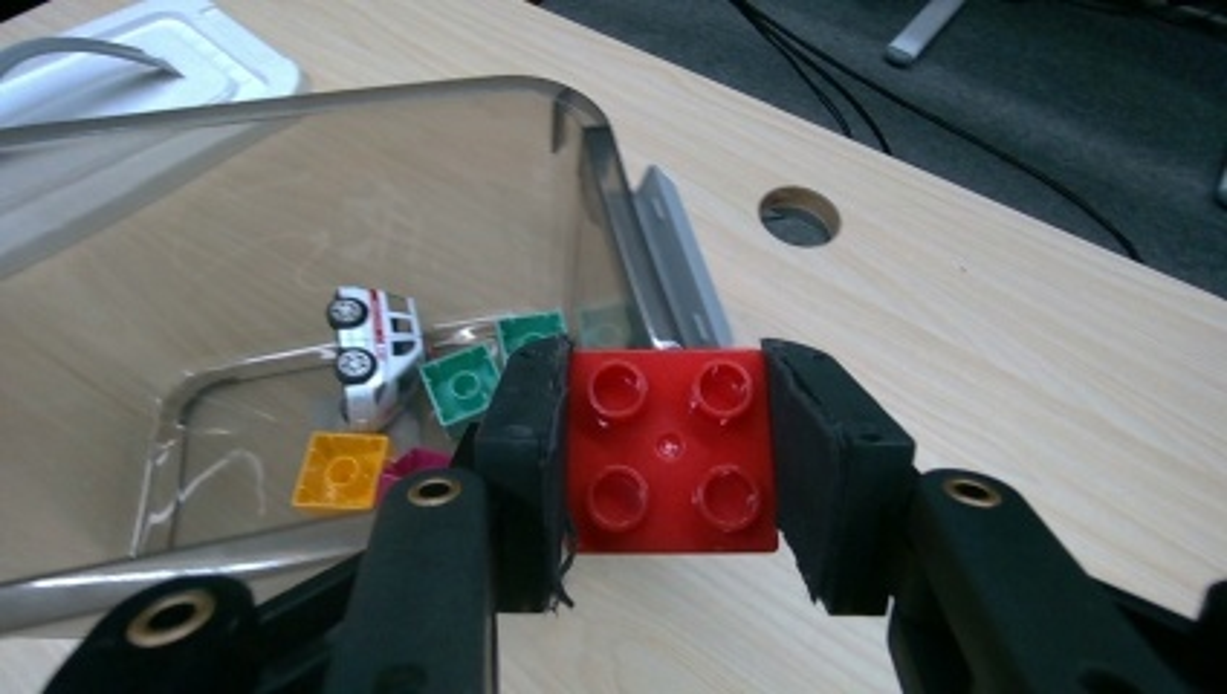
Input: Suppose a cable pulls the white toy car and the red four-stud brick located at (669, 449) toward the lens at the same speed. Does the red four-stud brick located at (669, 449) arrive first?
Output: Yes.
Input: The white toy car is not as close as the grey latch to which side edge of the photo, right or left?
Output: Right.
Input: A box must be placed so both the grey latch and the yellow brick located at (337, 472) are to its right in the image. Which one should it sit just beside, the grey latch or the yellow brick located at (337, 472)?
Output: The yellow brick.
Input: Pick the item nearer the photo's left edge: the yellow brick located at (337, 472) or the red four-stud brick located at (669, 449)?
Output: The yellow brick.
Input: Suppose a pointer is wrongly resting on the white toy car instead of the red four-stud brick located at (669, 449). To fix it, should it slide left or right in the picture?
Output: Right.
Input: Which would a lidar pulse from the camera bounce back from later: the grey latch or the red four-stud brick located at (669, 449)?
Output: The grey latch.
